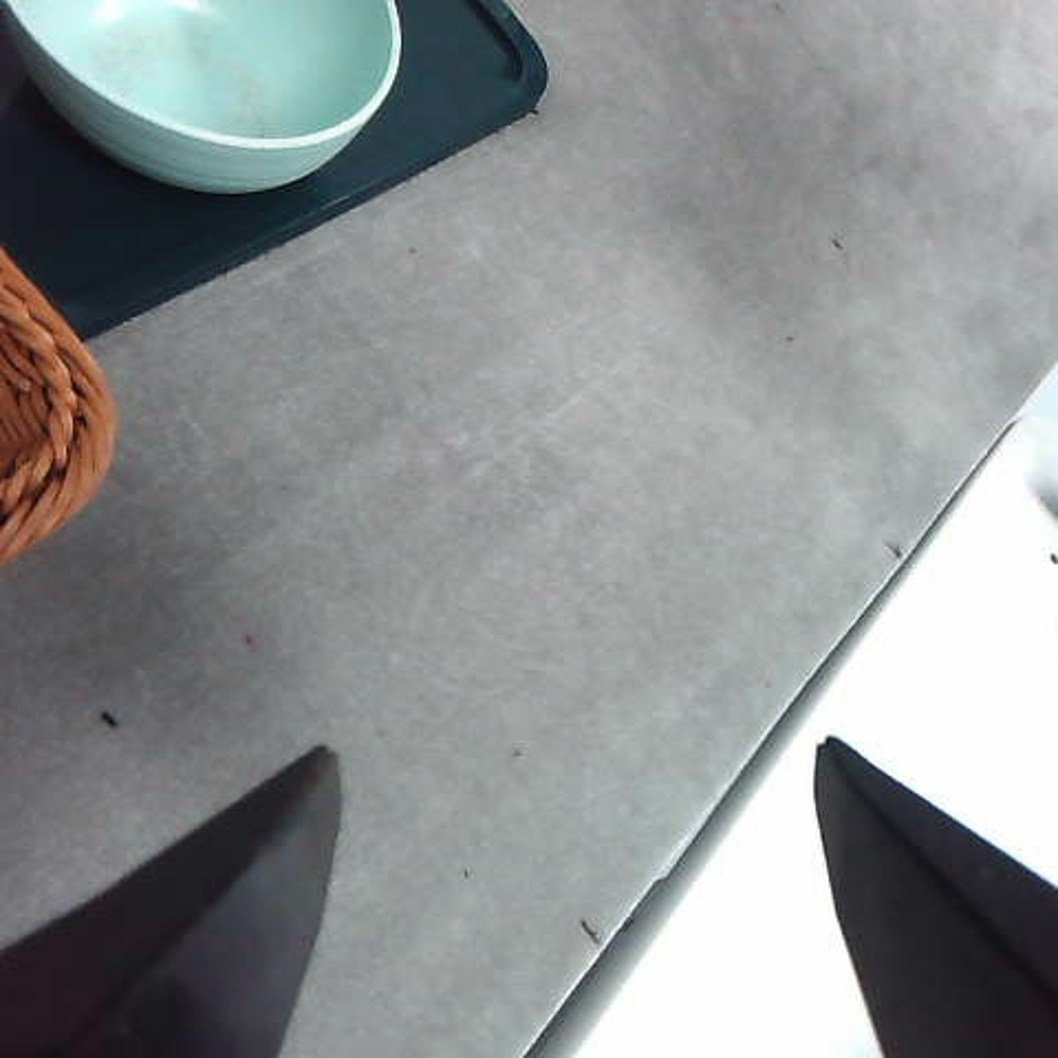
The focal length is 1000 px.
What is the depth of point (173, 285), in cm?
32.6
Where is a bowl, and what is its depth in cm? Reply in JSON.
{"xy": [214, 91], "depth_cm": 35.9}
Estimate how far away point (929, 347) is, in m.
0.508
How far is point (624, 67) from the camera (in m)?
0.473
